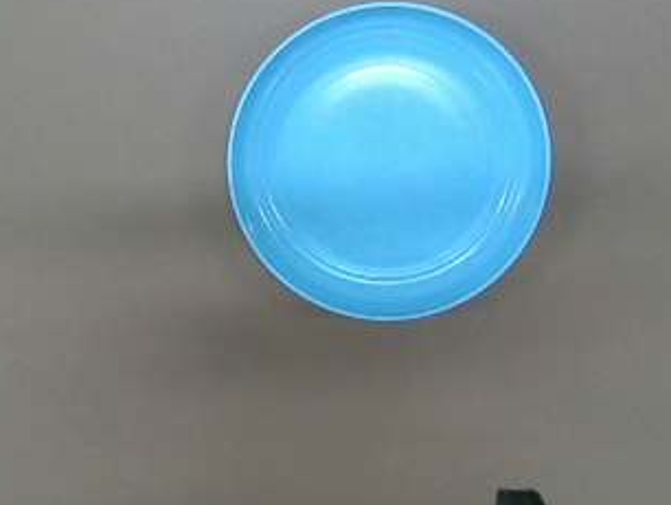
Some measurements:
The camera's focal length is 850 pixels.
The point at column 299, row 264 appears at a camera distance of 0.55 meters.
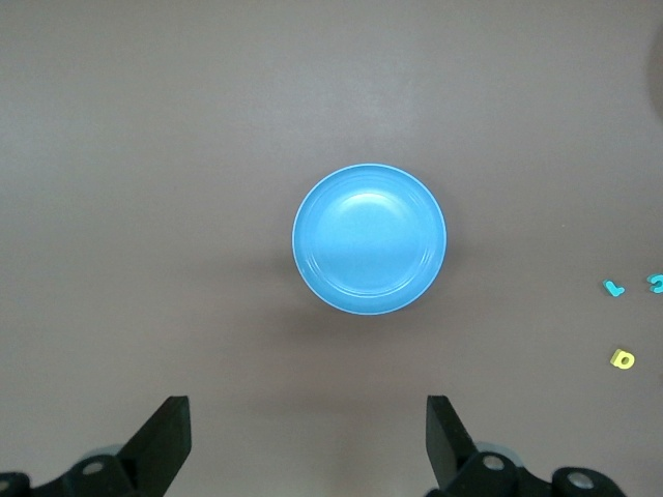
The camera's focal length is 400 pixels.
The point at column 305, row 81 appears at a camera distance of 0.50 meters.
